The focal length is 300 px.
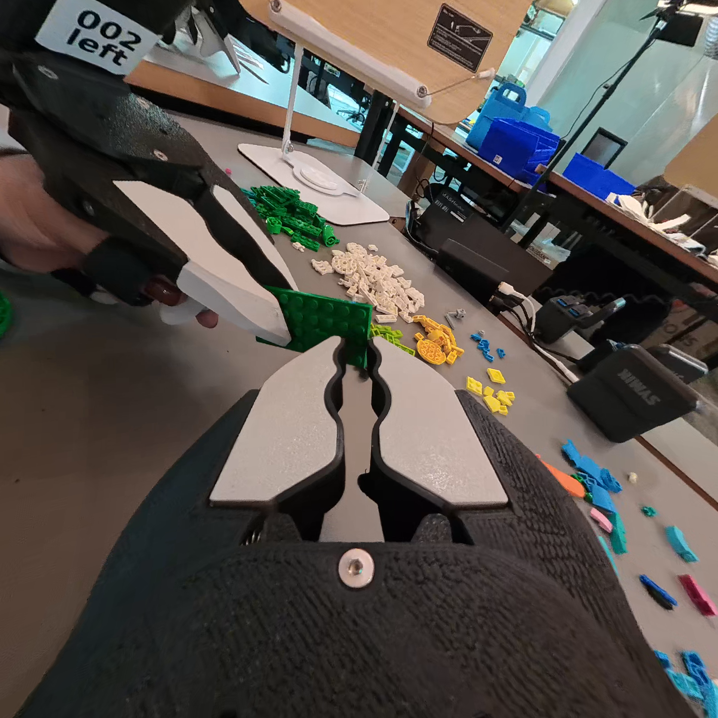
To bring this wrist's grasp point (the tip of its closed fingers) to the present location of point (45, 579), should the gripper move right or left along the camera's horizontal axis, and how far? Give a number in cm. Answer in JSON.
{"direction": "left", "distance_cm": 11.6}

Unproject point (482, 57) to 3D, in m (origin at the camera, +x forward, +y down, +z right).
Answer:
(0.372, -0.372, 0.152)

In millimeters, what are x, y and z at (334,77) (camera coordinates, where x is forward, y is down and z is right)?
(1985, -1852, -161)

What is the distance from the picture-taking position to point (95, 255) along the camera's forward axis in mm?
126

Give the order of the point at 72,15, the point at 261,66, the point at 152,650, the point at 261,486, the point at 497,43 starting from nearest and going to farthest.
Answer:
the point at 152,650 → the point at 261,486 → the point at 72,15 → the point at 497,43 → the point at 261,66

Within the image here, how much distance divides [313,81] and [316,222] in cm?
252.3

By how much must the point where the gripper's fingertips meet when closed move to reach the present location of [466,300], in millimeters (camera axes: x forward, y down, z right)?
(282, -74, 152)

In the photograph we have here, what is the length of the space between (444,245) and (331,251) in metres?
0.176

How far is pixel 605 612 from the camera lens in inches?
1.90

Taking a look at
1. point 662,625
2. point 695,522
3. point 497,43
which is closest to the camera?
point 662,625

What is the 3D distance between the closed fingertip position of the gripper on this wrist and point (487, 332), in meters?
0.296

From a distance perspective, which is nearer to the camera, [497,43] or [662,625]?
[662,625]

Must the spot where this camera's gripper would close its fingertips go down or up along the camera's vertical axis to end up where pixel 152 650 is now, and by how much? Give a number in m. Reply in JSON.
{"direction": "down", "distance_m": 0.048}

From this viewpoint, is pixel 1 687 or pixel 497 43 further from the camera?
pixel 497 43

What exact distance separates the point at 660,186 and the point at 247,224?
1935mm

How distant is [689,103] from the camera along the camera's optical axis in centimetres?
242.1

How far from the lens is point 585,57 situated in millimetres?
2696

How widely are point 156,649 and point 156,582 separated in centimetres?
1.2

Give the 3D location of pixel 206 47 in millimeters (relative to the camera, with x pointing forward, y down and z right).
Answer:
(534, -552, -271)

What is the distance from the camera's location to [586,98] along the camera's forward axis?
109.26 inches

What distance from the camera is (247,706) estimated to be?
3.7cm

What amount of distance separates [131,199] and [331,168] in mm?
552

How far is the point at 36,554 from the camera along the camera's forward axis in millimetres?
116

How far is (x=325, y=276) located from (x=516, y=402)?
0.240 metres

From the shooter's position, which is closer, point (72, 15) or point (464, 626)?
point (464, 626)

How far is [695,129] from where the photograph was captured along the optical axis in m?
2.452

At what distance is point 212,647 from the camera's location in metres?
0.042
